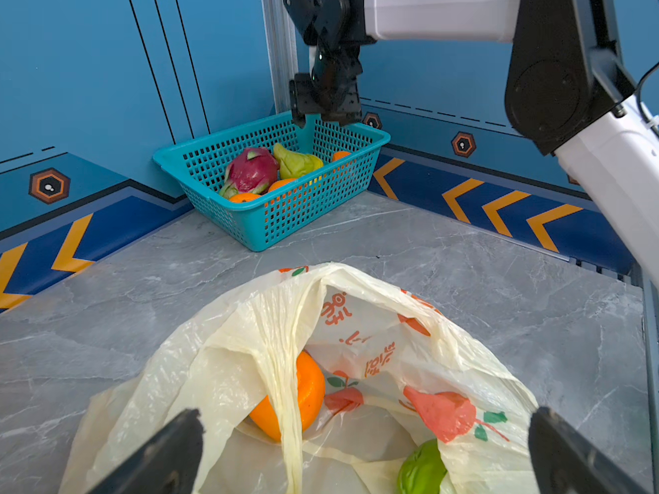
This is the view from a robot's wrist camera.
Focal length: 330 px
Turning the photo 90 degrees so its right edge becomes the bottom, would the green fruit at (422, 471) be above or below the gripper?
Below
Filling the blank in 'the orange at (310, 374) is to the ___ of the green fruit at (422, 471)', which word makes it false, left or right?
Right
